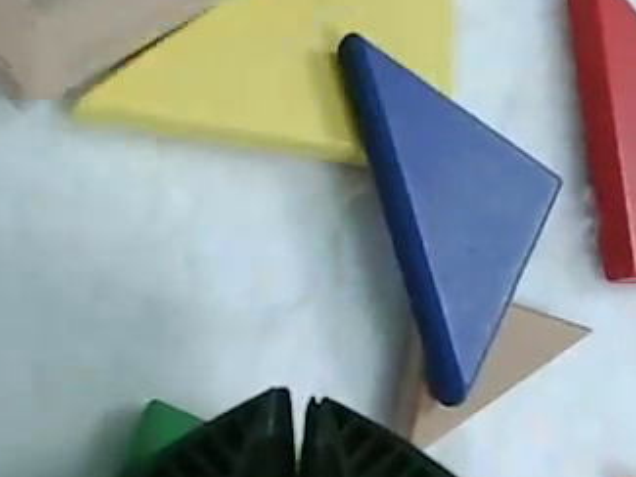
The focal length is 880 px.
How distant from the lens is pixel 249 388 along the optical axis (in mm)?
151

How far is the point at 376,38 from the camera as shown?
6.59 inches

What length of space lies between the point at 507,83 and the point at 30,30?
0.303 ft

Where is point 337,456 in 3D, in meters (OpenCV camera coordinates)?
(0.002, 0.027, 0.108)

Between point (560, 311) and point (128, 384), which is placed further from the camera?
point (560, 311)

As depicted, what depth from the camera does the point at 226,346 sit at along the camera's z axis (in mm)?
151

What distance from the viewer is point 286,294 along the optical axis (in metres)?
0.157

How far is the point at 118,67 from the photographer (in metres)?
0.153

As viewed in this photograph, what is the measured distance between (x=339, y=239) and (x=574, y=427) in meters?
0.060

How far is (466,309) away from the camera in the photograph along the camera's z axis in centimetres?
15.2

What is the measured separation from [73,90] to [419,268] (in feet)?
0.217

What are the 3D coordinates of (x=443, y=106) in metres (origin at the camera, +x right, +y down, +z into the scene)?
(0.022, -0.024, 0.159)

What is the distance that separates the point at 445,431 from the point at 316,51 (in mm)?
72

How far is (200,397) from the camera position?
0.485 ft

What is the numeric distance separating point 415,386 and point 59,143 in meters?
0.074

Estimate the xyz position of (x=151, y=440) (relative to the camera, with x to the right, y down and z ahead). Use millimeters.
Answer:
(-26, 32, 137)

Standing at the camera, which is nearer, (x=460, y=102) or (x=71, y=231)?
(x=71, y=231)

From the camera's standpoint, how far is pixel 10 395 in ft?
0.454

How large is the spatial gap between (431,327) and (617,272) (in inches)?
1.92

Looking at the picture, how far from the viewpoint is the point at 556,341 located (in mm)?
166
